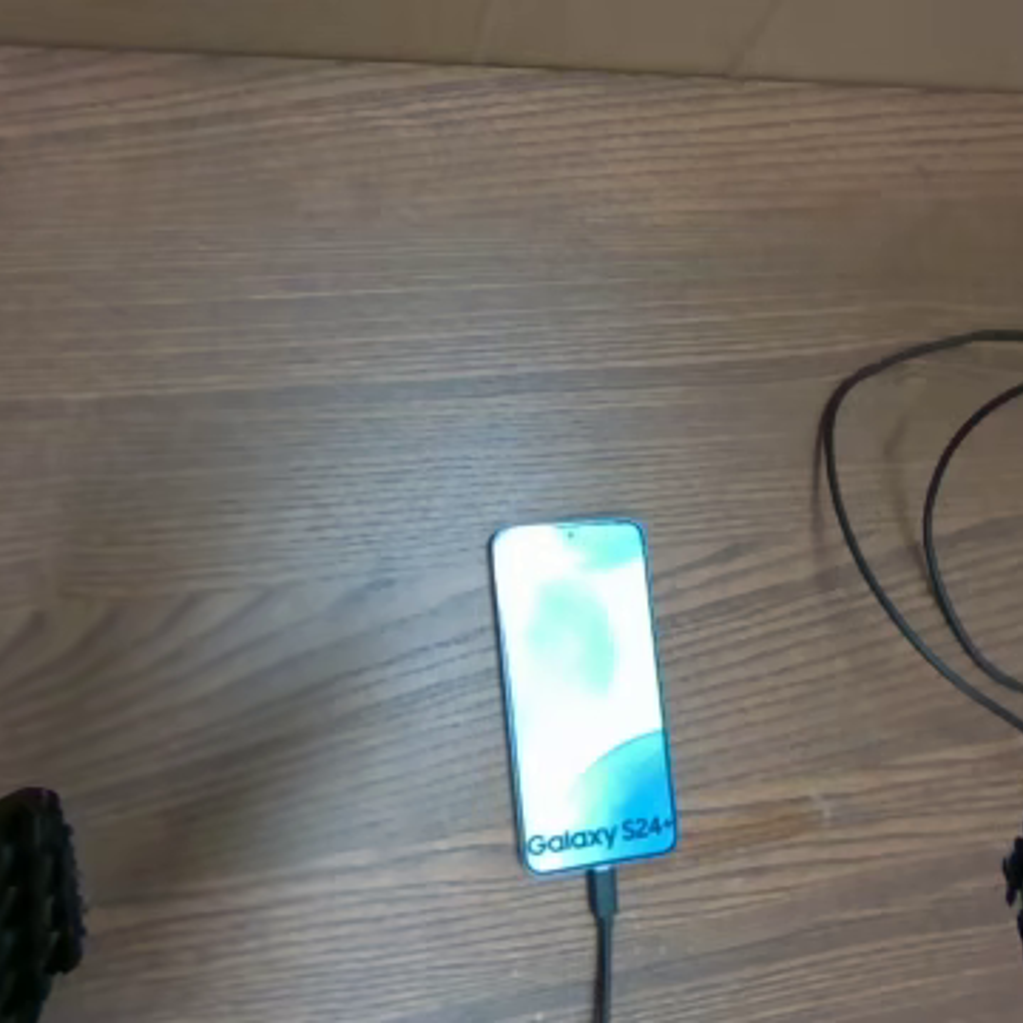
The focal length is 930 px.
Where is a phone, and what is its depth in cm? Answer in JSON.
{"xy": [569, 566], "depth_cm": 43.6}
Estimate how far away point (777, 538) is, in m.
0.476
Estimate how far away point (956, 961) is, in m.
0.469
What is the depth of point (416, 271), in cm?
44.7
